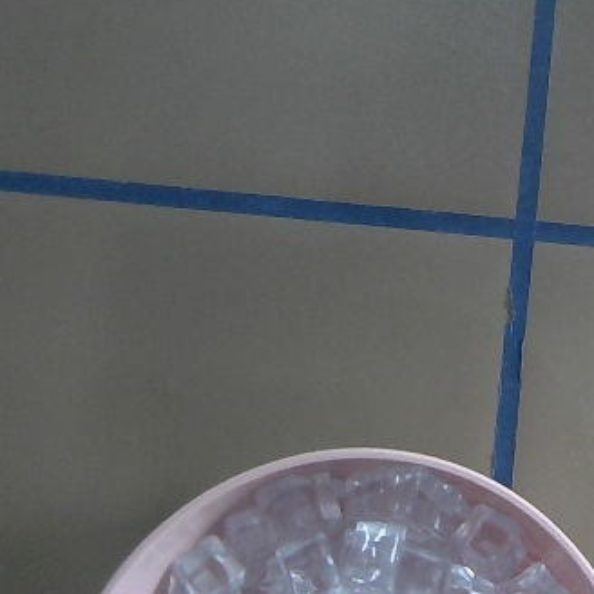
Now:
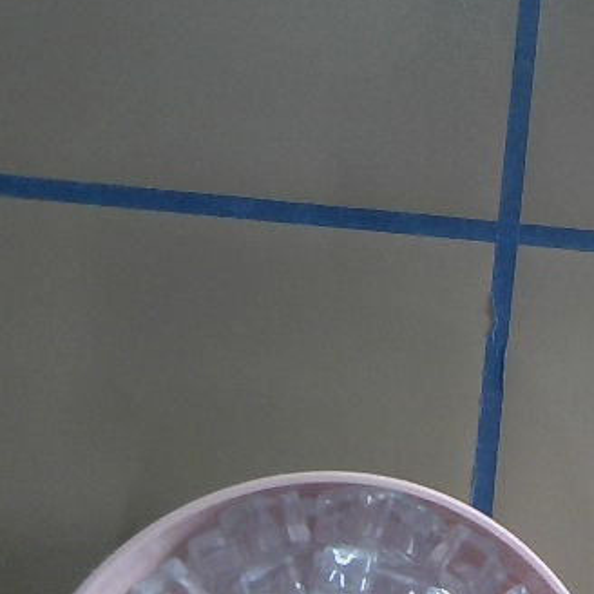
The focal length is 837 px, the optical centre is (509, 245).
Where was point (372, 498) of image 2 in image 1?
[400, 478]
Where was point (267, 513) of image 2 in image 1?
[300, 492]
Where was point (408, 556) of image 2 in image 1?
[435, 532]
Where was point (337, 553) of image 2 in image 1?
[367, 529]
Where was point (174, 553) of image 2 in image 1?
[212, 530]
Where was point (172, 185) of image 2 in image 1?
[205, 185]
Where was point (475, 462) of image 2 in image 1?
[494, 448]
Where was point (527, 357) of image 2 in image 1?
[544, 349]
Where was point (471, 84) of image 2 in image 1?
[489, 88]
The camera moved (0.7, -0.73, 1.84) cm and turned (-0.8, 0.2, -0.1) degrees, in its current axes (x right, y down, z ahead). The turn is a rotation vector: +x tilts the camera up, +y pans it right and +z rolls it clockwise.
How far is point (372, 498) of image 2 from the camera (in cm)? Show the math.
In image 1: (400, 478)
Lens distortion: small
Without the rotation = (400, 478) rotated by (0.8, -0.2, 0.1) degrees = (397, 465)
Disparity in y = 465 − 498 = -33 px
Pixels from centre = 465 − 245 = 220 px
Depth = (focal length × move down − pixels from centre × move ahead) ÷ disparity = (837 × (-0.73) − 220 × 1.84) ÷ (-33) = (-611.01 − 404.8) ÷ (-33) = -1015.81 ÷ (-33) = 30.8 cm
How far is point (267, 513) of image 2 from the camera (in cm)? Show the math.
In image 1: (300, 492)
Lens distortion: small
Without the rotation = (300, 492) rotated by (0.8, -0.2, 0.1) degrees = (297, 479)
Disparity in y = 479 − 513 = -34 px
Pixels from centre = 479 − 245 = 234 px
Depth = (focal length × move down − pixels from centre × move ahead) ÷ disparity = (837 × (-0.73) − 234 × 1.84) ÷ (-34) = (-611.01 − 430.56) ÷ (-34) = -1041.57 ÷ (-34) = 30.6 cm
